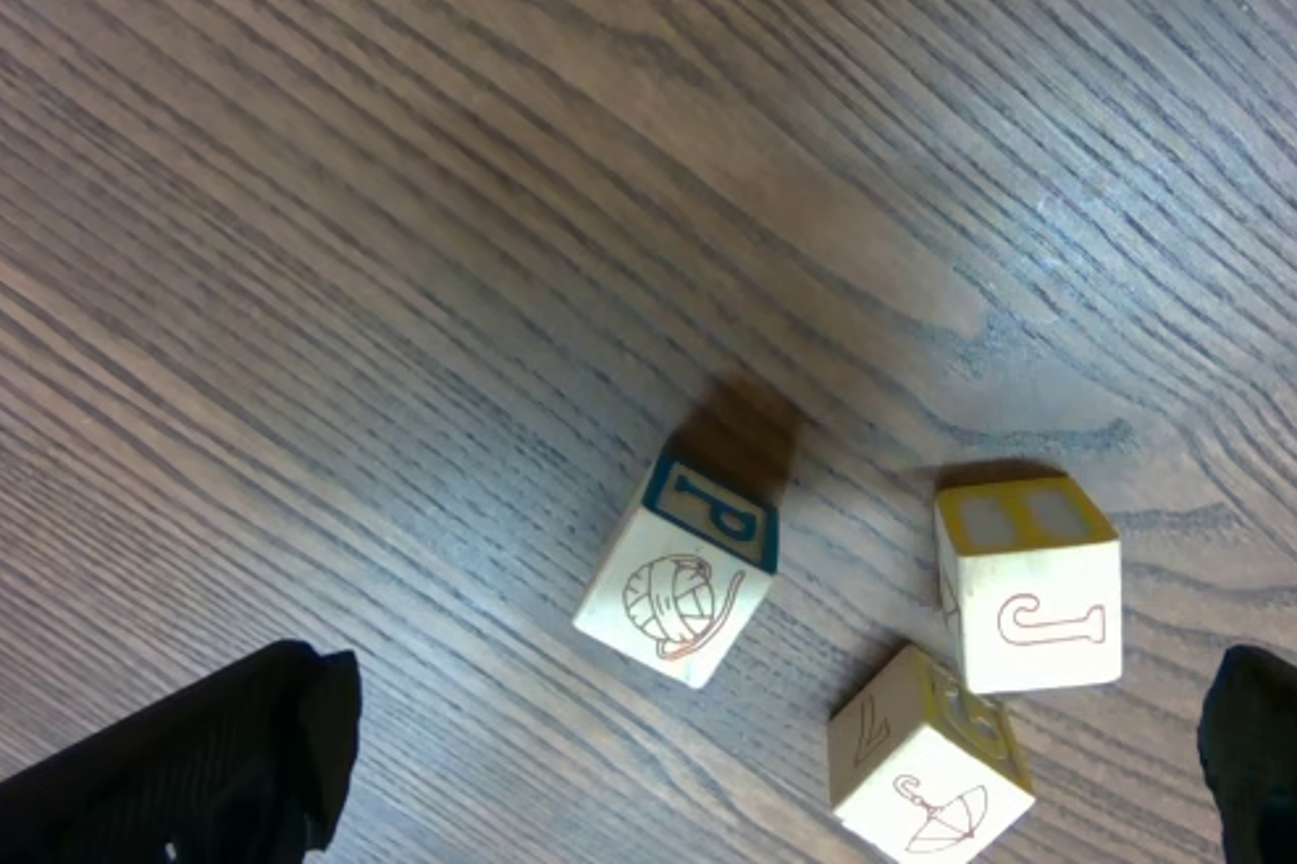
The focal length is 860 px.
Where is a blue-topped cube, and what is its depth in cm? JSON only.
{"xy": [678, 573], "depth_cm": 16.2}
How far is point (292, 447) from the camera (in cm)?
19.2
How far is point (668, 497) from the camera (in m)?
0.17
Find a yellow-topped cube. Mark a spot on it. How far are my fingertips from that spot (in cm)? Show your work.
Where the fingertips would meet: at (737, 695), depth ≈ 9.5 cm
Yellow-topped cube: at (1033, 586), depth ≈ 15.8 cm
Forward = object depth - fingertip depth = 15.8 - 9.5 = 6.3 cm
Right of the fingertips ≈ 5.4 cm
Down from the fingertips ≈ 0.2 cm
Total distance = √(forward² + right² + down²) = √(6.3² + 5.4² + 0.2²) = 8.3 cm
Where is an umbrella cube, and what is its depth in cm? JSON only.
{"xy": [925, 760], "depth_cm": 17.2}
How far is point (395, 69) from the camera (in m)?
0.17
